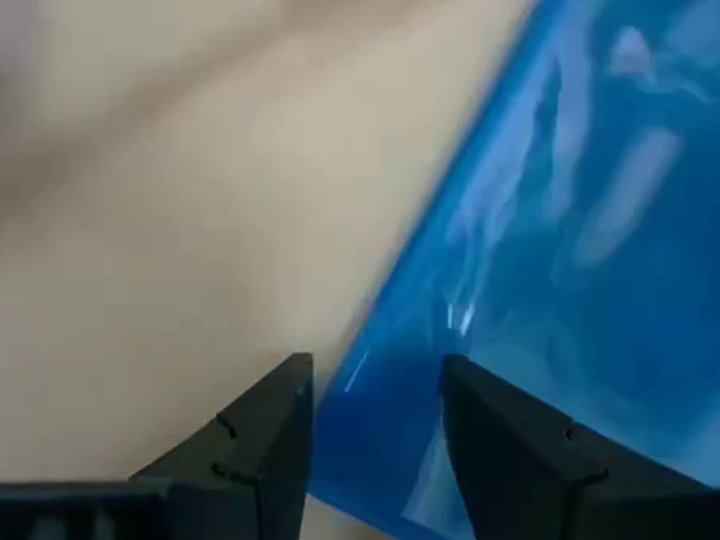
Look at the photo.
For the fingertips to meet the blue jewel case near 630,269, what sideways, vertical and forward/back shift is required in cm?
Right by 6.8 centimeters / up by 1.5 centimeters / forward by 3.1 centimeters.
